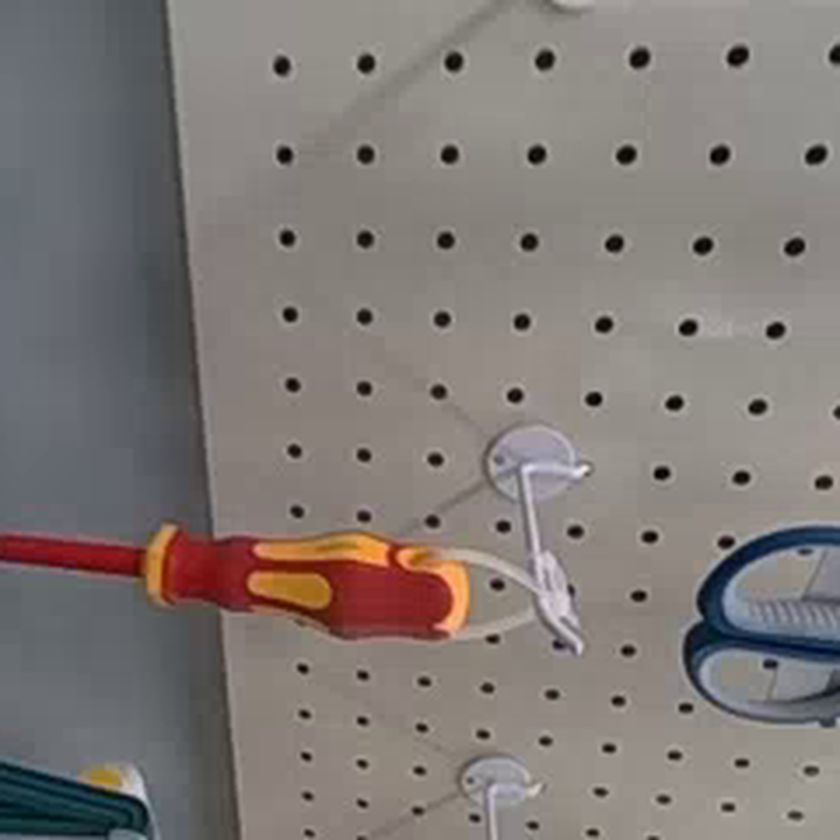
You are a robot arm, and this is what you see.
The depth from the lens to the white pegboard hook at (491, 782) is 368 mm.
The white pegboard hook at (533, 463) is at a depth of 295 mm.
